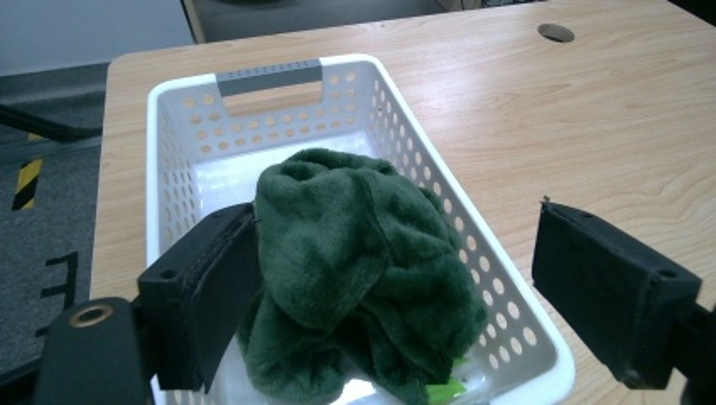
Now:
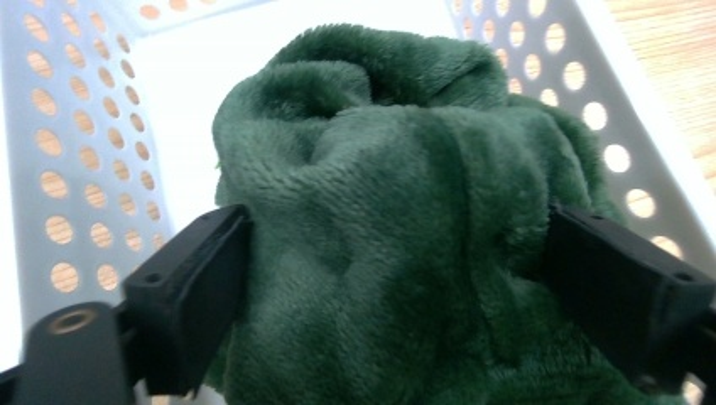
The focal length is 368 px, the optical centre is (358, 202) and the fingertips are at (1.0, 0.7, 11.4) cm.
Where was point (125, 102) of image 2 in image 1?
[188, 191]
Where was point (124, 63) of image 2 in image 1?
[188, 173]
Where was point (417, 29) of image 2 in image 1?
[354, 153]
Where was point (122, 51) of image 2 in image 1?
[187, 167]
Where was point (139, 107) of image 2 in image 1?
[193, 196]
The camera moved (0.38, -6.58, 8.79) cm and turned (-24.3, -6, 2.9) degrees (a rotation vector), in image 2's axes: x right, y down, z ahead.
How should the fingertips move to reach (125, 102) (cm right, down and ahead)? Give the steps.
In image 1: (188, 191)
Lens distortion: small
Without the rotation = (188, 191) rotated by (24.3, 6, -2.9) degrees = (214, 35)
Disparity in x = 214 - 125 = 89 px
Pixels from centre = 214 - 358 = -144 px
Depth = (focal length * move right - pixels from centre * move ahead) / disparity = (368 * 0.38 - (-144) * 8.79) / 89 = (139.84 - (-1265.76)) / 89 = 1405.6 / 89 = 15.8 cm
Right of the camera = (x - centre x) * depth / focal length = (125 - 358) * 15.8 / 368 = -10.0 cm
Down from the camera = (y - centre y) * depth / focal length = (102 - 202) * 15.8 / 368 = -4.3 cm
From the fingertips = (right, down, depth) - fingertips = (-10.0, -4.3, 15.8) - (1.0, 0.7, 11.4) = (-11.0, -5.0, 4.4) cm
Between the fingers? no
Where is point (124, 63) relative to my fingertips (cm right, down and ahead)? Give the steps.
In image 1: (188, 173)
Lens distortion: small
Without the rotation = (188, 173) rotated by (24.3, 6, -2.9) degrees = (209, 14)
Disparity in x = 209 - 124 = 85 px
Pixels from centre = 209 - 358 = -149 px
Depth = (focal length * move right - pixels from centre * move ahead) / disparity = (368 * 0.38 - (-149) * 8.79) / 85 = (139.84 - (-1309.71)) / 85 = 1449.55 / 85 = 17.1 cm
Right of the camera: about -11.0 cm
Down from the camera: about -6.6 cm
From the fingertips = (right, down, depth) - fingertips = (-11.0, -6.6, 17.1) - (1.0, 0.7, 11.4) = (-12.0, -7.3, 5.7) cm
Between the fingers? no
